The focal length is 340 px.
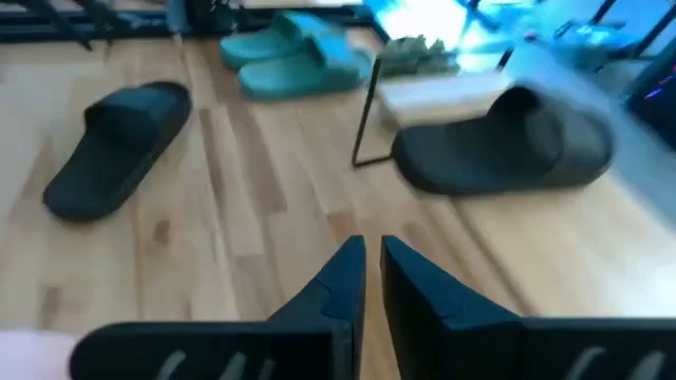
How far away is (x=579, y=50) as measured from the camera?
2872 mm

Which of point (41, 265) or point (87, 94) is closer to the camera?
point (41, 265)

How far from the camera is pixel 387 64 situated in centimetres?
51.5

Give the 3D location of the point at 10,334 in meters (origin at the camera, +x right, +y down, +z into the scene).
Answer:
(-0.289, 0.123, 0.294)

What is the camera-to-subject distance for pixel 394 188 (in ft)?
1.659

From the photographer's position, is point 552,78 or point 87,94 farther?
point 552,78

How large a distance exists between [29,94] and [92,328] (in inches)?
16.05

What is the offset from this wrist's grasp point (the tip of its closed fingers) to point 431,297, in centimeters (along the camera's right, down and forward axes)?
(0.7, 0.2, -4.2)

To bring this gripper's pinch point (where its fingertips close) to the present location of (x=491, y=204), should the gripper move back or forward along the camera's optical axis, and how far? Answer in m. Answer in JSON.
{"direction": "forward", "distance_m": 0.204}

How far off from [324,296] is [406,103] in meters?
0.355

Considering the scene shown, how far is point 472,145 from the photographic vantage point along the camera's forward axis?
323mm

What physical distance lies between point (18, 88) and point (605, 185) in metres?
0.805

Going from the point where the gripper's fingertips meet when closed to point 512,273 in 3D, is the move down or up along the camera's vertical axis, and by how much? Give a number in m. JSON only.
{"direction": "down", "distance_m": 0.047}

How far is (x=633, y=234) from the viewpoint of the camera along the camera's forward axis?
1.053ft

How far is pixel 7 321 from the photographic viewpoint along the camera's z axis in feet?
1.066

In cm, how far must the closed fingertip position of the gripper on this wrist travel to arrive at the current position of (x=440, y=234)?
37.9

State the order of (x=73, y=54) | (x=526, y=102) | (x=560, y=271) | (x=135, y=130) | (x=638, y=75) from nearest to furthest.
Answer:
(x=560, y=271) < (x=526, y=102) < (x=135, y=130) < (x=73, y=54) < (x=638, y=75)

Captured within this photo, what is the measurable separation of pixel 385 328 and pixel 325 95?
16.42 inches

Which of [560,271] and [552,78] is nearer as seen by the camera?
[560,271]

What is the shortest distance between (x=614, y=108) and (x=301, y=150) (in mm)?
2938

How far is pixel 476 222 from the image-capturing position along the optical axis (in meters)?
0.297

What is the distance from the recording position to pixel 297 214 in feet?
1.482

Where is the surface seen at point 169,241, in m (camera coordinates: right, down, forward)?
(-0.205, 0.058, 0.401)

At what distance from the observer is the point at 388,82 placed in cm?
41.1

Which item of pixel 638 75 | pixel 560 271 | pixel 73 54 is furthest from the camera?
pixel 638 75

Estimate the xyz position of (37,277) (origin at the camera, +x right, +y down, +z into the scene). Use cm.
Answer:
(-32.0, 8.9, 35.4)

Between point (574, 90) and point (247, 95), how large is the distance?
9.418ft
